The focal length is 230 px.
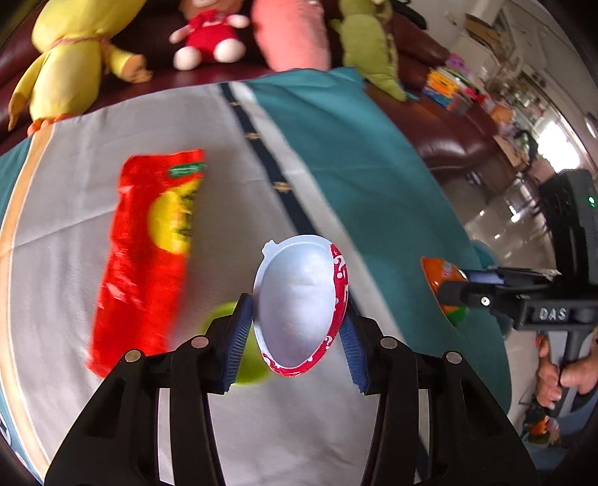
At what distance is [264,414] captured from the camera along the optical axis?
0.402 feet

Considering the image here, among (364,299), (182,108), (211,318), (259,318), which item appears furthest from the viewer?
(182,108)

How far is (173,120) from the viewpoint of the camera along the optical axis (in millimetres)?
239

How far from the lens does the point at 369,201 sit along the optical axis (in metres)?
0.245

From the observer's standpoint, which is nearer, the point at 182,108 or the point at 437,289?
the point at 437,289

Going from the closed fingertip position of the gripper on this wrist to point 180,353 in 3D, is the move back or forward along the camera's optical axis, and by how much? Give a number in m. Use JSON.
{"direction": "back", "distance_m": 0.064}

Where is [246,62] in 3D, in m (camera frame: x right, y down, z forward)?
(-0.130, -0.509, 0.495)

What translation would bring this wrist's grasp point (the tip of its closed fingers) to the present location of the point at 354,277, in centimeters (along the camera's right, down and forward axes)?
(5.4, -0.4, 6.3)

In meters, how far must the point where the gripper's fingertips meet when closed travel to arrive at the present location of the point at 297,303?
0.017

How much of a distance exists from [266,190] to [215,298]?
11.3 cm

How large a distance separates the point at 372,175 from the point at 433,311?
17.9 centimetres

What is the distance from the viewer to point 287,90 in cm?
34.2

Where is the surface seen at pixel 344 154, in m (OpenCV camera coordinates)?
(0.068, -0.116, 0.279)

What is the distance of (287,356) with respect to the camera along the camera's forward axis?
106mm

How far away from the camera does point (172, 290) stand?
141mm

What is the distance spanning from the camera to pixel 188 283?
15.4cm

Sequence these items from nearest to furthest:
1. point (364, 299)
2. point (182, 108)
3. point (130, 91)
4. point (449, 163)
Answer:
point (364, 299)
point (182, 108)
point (130, 91)
point (449, 163)

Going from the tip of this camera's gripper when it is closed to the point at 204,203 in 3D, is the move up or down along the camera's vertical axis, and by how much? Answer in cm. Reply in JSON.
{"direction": "up", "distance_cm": 7.0}

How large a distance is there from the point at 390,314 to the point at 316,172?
0.166 m

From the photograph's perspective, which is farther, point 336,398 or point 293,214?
point 293,214

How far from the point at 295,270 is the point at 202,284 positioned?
0.262 feet

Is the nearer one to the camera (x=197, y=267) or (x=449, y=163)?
(x=197, y=267)

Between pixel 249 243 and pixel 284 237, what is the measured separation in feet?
0.101

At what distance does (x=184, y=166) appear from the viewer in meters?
0.187

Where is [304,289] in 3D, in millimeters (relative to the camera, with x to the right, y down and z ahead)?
(6, 23, 113)

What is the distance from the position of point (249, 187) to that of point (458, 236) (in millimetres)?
279

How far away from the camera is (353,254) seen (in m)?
0.204
